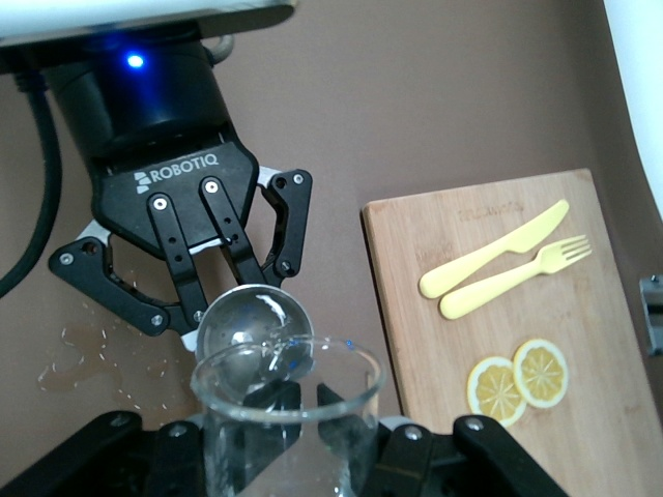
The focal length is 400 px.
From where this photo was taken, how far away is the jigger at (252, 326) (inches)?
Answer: 7.8 in
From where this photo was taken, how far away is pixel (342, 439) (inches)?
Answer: 4.3 in
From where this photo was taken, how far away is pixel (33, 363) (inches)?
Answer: 11.8 in
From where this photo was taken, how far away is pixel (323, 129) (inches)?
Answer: 14.5 in
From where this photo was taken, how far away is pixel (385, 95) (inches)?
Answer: 15.1 in
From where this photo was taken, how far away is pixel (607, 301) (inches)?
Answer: 15.0 in
